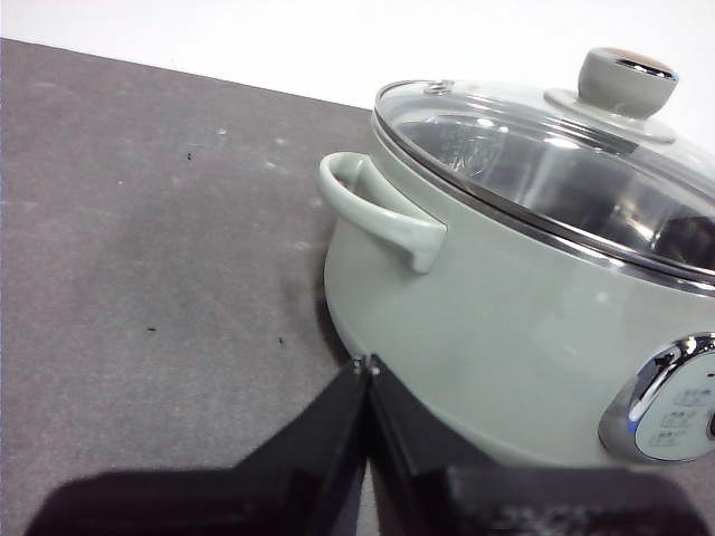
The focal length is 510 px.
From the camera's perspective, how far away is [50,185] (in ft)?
1.28

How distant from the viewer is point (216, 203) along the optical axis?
1.405 feet

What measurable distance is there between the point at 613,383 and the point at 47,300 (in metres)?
0.30

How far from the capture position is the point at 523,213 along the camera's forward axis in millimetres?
197

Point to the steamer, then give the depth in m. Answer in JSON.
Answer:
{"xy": [492, 335], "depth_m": 0.216}

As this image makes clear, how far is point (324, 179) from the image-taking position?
224mm

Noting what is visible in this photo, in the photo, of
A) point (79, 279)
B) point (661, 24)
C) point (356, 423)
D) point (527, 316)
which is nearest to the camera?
point (356, 423)

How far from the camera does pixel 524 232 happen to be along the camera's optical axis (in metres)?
0.20

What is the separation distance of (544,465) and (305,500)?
19.4 cm

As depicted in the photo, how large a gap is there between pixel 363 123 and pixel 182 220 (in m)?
0.38

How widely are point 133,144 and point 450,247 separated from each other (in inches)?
15.24

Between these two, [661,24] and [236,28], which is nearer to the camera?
[236,28]

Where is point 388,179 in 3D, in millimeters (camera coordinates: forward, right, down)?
(240, 11, -42)

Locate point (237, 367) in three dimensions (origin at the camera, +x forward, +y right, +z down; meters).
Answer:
(0.285, -0.072, 0.056)

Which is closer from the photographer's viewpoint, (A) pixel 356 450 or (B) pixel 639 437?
(A) pixel 356 450

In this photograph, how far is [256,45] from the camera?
28.21 inches

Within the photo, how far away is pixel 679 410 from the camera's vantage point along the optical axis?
20.9 centimetres

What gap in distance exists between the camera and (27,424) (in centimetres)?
22.8
